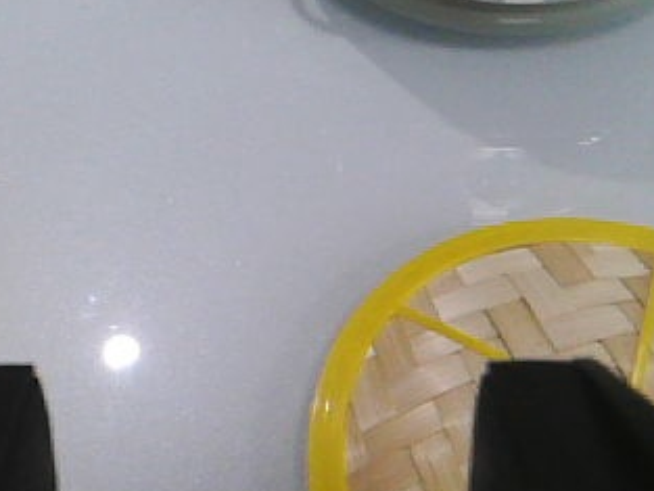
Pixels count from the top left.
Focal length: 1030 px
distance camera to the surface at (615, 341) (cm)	41
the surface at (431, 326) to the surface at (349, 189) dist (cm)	10
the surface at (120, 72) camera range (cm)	54
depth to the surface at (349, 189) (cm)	49
